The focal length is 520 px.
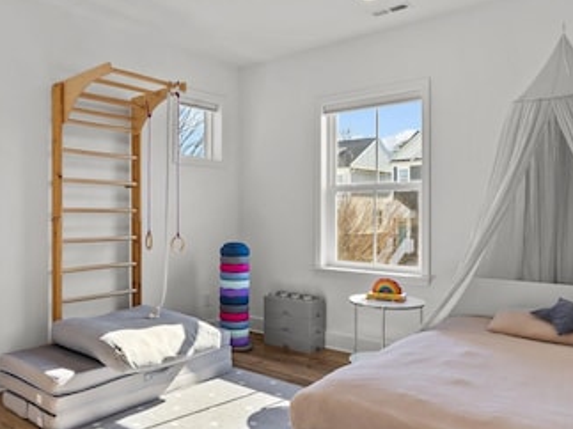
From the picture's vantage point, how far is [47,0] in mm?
3459

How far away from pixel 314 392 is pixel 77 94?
8.23ft

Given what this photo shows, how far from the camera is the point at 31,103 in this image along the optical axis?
3.39 m

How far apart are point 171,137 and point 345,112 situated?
5.09 feet

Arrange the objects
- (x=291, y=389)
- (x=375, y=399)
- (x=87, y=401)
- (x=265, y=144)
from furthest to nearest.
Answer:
(x=265, y=144) > (x=291, y=389) > (x=87, y=401) > (x=375, y=399)

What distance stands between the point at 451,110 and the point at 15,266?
335cm

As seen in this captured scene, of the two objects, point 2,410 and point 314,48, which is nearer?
point 2,410

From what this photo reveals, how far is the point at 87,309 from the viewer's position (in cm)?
375

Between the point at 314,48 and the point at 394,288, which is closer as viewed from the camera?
the point at 394,288

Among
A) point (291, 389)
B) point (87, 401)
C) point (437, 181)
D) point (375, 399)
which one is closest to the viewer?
point (375, 399)

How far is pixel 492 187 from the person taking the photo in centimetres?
350

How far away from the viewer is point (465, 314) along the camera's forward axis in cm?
375

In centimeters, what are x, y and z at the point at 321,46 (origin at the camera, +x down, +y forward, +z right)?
(-148, 479, 28)

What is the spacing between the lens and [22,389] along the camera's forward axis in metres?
2.83

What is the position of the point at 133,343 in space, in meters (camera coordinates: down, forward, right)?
(0.79, 3.03, -0.94)

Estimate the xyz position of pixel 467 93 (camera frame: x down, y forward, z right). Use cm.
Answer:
(-87, 407, 128)

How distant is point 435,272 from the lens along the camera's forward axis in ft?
13.7

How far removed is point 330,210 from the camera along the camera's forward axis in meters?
4.81

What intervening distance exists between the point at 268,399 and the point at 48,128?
2.39 metres

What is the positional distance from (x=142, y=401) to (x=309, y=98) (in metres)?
3.05

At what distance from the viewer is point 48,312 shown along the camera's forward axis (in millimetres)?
3465

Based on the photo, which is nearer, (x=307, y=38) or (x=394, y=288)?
(x=394, y=288)

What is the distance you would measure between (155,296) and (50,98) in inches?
71.9
